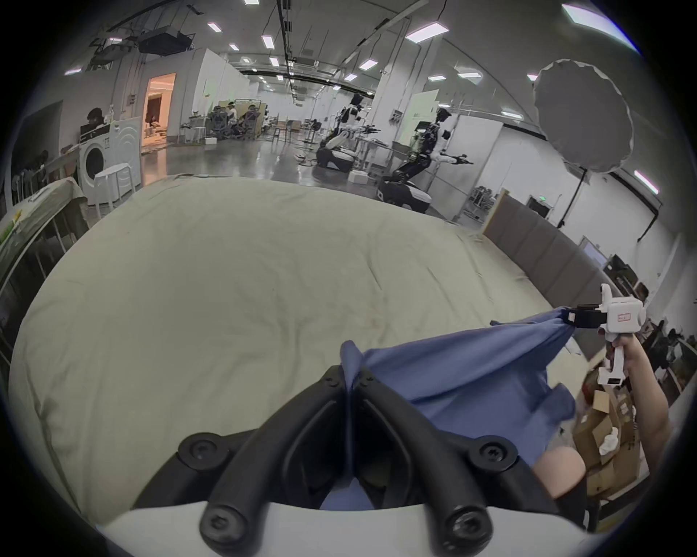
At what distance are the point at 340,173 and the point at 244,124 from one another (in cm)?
419.6

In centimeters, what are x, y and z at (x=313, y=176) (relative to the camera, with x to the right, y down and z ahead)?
(-54.3, -161.4, 293.0)

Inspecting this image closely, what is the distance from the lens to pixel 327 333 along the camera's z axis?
308 mm

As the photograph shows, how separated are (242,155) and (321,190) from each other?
3.80 metres

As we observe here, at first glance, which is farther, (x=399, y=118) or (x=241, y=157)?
(x=399, y=118)

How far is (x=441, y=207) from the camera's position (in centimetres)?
299.3

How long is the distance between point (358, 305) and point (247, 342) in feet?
0.67

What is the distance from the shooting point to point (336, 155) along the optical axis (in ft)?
11.01

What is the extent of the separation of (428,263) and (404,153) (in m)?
3.29

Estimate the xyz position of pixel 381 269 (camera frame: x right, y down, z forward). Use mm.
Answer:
(79, -24, 491)

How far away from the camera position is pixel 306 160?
3.64 metres

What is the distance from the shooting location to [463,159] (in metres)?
2.07

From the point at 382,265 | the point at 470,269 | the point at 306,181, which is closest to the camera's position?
the point at 382,265

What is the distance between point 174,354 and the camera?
197 millimetres

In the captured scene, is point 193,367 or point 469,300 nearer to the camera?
point 193,367

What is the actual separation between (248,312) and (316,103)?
767.2 cm

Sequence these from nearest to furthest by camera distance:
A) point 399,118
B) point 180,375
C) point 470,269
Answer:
1. point 180,375
2. point 470,269
3. point 399,118

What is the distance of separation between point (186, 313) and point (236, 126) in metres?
6.97

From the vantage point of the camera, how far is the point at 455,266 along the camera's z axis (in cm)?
64.8

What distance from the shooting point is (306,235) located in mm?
514

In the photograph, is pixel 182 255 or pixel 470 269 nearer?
pixel 182 255

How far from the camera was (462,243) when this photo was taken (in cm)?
89.0

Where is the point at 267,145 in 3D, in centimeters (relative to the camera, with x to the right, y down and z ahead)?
(-220.0, -361.3, 452.4)
